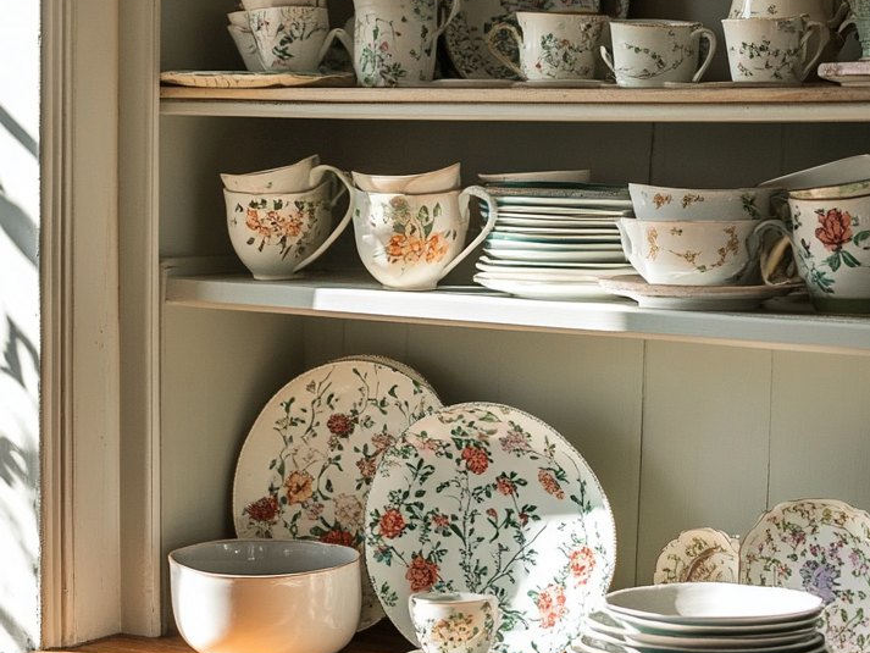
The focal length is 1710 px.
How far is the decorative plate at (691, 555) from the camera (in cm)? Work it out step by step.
Edges: (657, 559), (740, 557)
Physical size ≈ 11.3 cm
Size in pixels = √((740 - 657)² + (559 - 557)²) = 83 px
Distance = focal length · physical size / size in pixels = 1710 · 11.3 / 83 = 232.8 cm
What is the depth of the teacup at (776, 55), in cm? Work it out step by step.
Edges: (724, 35), (831, 35)
Physical size ≈ 12.9 cm
Size in pixels = 831 - 724 = 107 px
Distance = focal length · physical size / size in pixels = 1710 · 12.9 / 107 = 206.2 cm
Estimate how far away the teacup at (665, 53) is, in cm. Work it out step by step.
Edges: (600, 52), (715, 51)
Physical size ≈ 14.4 cm
Size in pixels = √((715 - 600)² + (52 - 51)²) = 115 px
Distance = focal length · physical size / size in pixels = 1710 · 14.4 / 115 = 214.1 cm
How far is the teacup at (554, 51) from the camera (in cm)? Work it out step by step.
Edges: (485, 40), (600, 36)
Physical size ≈ 14.9 cm
Size in pixels = √((600 - 485)² + (40 - 36)²) = 115 px
Distance = focal length · physical size / size in pixels = 1710 · 14.9 / 115 = 221.6 cm
